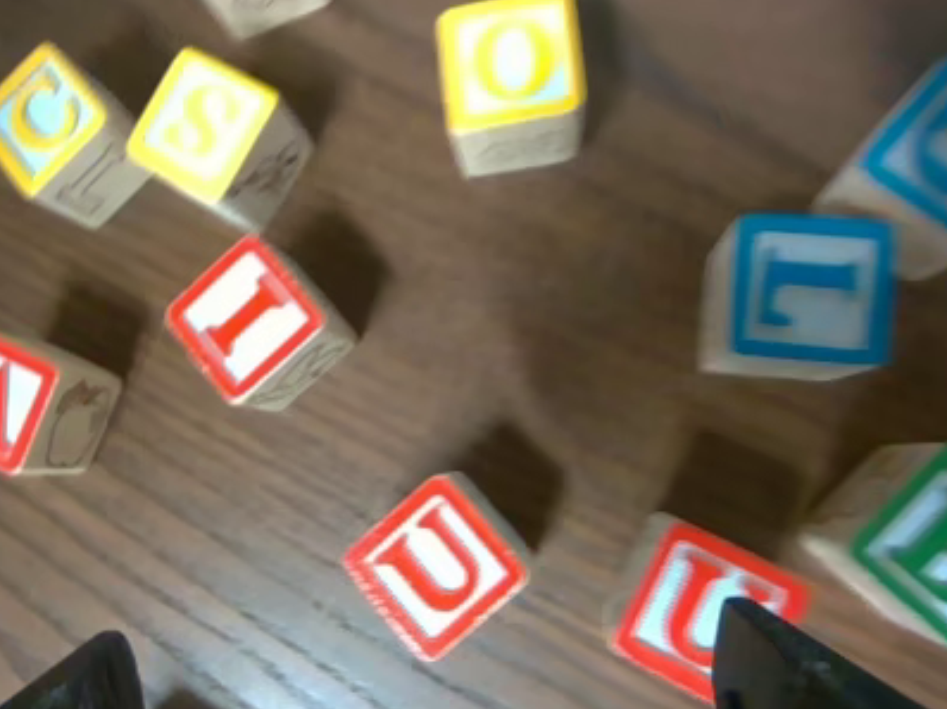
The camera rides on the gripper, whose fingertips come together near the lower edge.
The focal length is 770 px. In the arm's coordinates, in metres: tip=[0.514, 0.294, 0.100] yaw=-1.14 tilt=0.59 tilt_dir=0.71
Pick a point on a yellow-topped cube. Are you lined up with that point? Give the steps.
Yellow-topped cube: at (48, 122)
Spot straight below the gripper: (466, 610)
Error right in the image: about -0.105 m
Error up in the image: about 0.117 m
Image right, in the arm's axes = (cos(yaw), sin(yaw)) = (cos(-1.14), sin(-1.14)) = (0.418, -0.909)
Image up, in the arm's axes = (-sin(yaw), cos(yaw)) = (0.909, 0.418)
Move = error right * image right + error up * image up = -0.105 * (0.418, -0.909) + 0.117 * (0.909, 0.418) = (0.062, 0.144) m
New position = tip + move = (0.514, 0.294) + (0.062, 0.144) = (0.576, 0.438) m
Length of the move = sqrt(0.062^2 + 0.144^2) = 0.157 m
Lined up (within 0.02 m)? 0.157 >= 0.02, so no
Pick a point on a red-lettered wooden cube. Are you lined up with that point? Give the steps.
Red-lettered wooden cube: at (436, 567)
Spot straight below the gripper: (466, 610)
Error right in the image: about -0.007 m
Error up in the image: about 0.010 m
Image right, in the arm's axes = (cos(yaw), sin(yaw)) = (cos(-1.14), sin(-1.14)) = (0.418, -0.909)
Image up, in the arm's axes = (-sin(yaw), cos(yaw)) = (0.909, 0.418)
Move = error right * image right + error up * image up = -0.007 * (0.418, -0.909) + 0.010 * (0.909, 0.418) = (0.006, 0.011) m
New position = tip + move = (0.514, 0.294) + (0.006, 0.011) = (0.520, 0.305) m
Length of the move = sqrt(0.006^2 + 0.011^2) = 0.013 m
Lined up (within 0.02 m)? 0.013 < 0.02, so yes
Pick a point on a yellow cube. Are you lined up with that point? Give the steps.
Yellow cube: at (510, 36)
Spot straight below the gripper: (466, 610)
Error right in the image: about 0.012 m
Error up in the image: about 0.127 m
Image right, in the arm's axes = (cos(yaw), sin(yaw)) = (cos(-1.14), sin(-1.14)) = (0.418, -0.909)
Image up, in the arm's axes = (-sin(yaw), cos(yaw)) = (0.909, 0.418)
Move = error right * image right + error up * image up = 0.012 * (0.418, -0.909) + 0.127 * (0.909, 0.418) = (0.120, 0.042) m
New position = tip + move = (0.514, 0.294) + (0.120, 0.042) = (0.634, 0.336) m
Length of the move = sqrt(0.120^2 + 0.042^2) = 0.127 m
Lined up (within 0.02 m)? 0.127 >= 0.02, so no
